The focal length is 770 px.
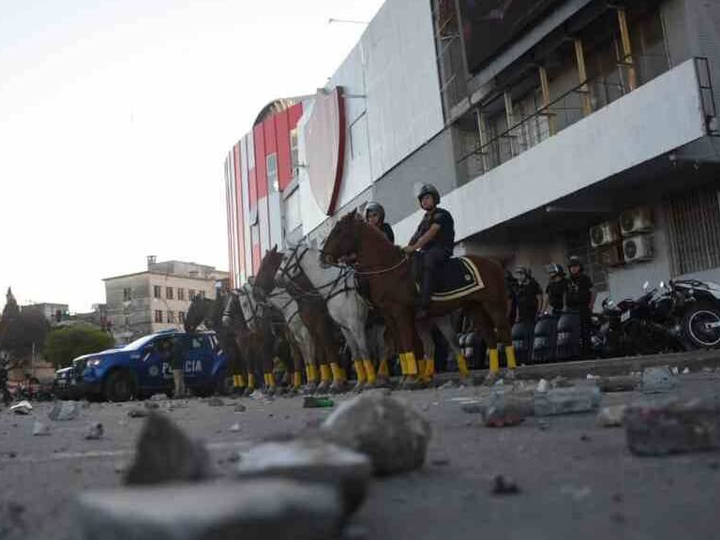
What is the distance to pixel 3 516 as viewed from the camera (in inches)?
85.2

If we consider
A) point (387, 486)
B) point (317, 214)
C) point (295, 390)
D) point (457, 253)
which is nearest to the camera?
point (387, 486)

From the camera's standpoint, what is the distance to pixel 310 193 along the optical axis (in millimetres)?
32718

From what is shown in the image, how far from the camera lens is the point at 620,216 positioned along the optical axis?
53.0 feet

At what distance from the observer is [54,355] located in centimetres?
6896

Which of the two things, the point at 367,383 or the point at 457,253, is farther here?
the point at 457,253

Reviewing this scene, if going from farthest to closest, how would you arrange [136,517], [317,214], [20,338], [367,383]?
1. [20,338]
2. [317,214]
3. [367,383]
4. [136,517]

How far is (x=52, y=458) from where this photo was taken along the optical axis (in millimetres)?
3764

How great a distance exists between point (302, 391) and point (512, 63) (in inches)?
377

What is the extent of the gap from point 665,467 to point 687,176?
1308 centimetres

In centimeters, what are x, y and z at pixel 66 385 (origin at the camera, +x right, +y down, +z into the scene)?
(-694, 274, 1780)

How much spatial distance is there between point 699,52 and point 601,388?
356 inches

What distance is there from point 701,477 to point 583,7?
14423mm

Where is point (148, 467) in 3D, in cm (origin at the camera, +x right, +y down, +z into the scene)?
(-54, 50, 192)

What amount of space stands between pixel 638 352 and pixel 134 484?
36.9 ft

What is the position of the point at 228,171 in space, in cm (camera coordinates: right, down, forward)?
(-857, -643, 4950)

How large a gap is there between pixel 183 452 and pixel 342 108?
27.4 metres

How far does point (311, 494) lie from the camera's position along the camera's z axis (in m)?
1.41

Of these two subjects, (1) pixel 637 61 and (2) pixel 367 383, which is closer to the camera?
(2) pixel 367 383

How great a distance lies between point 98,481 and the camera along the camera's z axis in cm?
280

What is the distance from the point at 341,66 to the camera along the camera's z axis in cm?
2897

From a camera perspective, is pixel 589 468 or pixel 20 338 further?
pixel 20 338

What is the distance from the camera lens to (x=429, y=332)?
36.7ft
